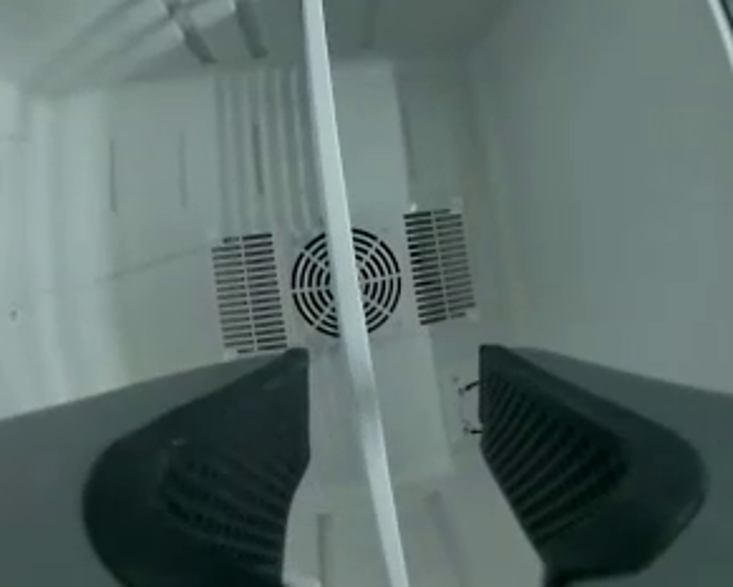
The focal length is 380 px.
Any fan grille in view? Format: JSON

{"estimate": true}

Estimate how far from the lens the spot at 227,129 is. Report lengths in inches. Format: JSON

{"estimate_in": 10.4}

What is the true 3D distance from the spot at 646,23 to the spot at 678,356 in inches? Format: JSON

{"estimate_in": 6.4}

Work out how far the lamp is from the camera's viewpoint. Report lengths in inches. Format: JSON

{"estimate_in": null}

